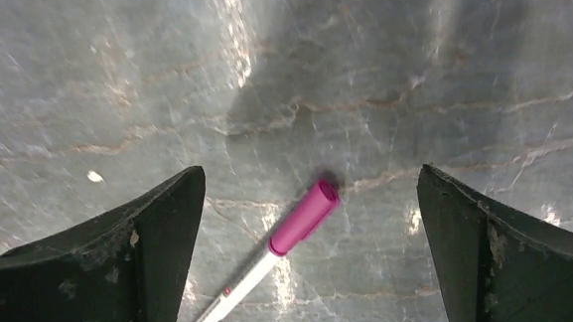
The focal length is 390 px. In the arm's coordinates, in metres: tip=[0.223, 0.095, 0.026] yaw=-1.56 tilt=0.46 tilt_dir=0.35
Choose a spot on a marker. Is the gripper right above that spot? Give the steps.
Marker: at (321, 200)
Going straight down, the gripper lands at: (316, 155)
Gap right in the image ≈ 0.004 m
Gap up in the image ≈ -0.016 m
Image right, in the arm's axes = (cos(yaw), sin(yaw)) = (cos(-1.56), sin(-1.56)) = (0.011, -1.000)
Image up, in the arm's axes = (-sin(yaw), cos(yaw)) = (1.000, 0.011)
Move = gap right × image right + gap up × image up = 0.004 × (0.011, -1.000) + (-0.016) × (1.000, 0.011) = (-0.016, -0.004) m
Target = tip + move = (0.223, 0.095) + (-0.016, -0.004) = (0.207, 0.091) m
Distance to move = √((-0.016)² + (-0.004)²) = 0.016 m
Lined up (within 0.02 m)? 0.016 < 0.02, so yes
